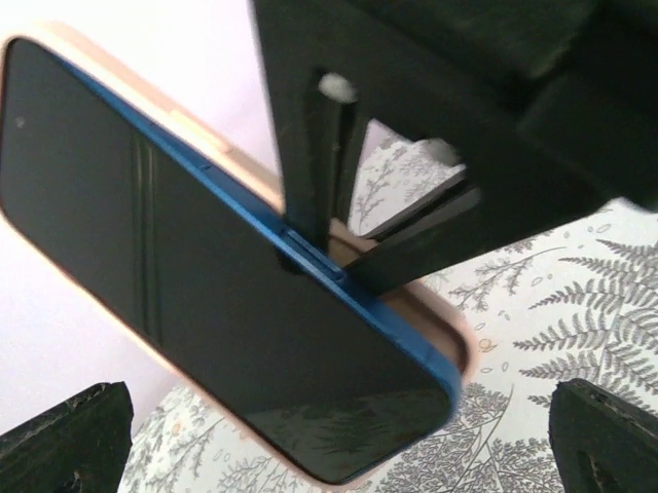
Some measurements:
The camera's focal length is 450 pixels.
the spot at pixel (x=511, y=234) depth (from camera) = 0.08 metres.
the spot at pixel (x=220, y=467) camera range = 0.36 metres.
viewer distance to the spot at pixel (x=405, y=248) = 0.09 metres.
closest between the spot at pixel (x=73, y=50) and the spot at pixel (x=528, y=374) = The spot at pixel (x=73, y=50).
